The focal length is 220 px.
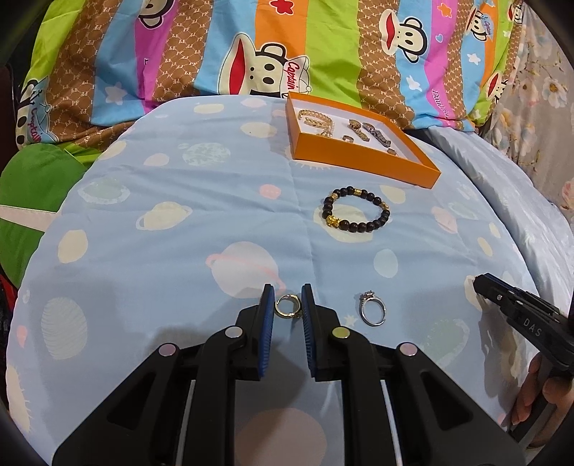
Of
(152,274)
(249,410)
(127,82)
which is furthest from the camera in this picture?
(127,82)

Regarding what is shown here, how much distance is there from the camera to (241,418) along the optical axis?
0.081 metres

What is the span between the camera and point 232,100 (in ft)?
1.119

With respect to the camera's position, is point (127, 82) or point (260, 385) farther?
point (127, 82)

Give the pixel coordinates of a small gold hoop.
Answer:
(286, 315)

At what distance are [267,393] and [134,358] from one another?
0.076m

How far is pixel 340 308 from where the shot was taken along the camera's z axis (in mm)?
133

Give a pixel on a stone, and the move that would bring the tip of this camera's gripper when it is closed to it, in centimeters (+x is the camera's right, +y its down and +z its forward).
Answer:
[373, 308], offset (5.9, 1.7, 0.6)

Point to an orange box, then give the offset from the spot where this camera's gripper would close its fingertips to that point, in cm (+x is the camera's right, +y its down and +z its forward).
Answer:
[358,157], offset (8.2, -11.9, 10.0)

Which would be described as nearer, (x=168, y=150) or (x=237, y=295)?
(x=237, y=295)

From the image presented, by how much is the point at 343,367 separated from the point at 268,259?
9.4 centimetres

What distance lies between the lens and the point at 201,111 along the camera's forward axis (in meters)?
0.294

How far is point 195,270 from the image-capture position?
0.132m

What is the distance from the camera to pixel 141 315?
0.341ft

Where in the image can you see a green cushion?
(32, 186)

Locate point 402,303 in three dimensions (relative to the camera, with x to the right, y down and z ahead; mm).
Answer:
(85, 52, 141)

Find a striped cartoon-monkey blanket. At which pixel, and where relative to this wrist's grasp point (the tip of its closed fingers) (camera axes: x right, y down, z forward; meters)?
(250, 47), offset (-0.077, -0.435, 0.216)

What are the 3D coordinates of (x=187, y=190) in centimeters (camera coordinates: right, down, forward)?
(-8.6, -3.6, 17.6)

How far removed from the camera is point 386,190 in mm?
230

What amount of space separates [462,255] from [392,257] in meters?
0.110

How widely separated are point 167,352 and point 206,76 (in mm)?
520

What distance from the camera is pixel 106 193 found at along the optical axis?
0.511ft
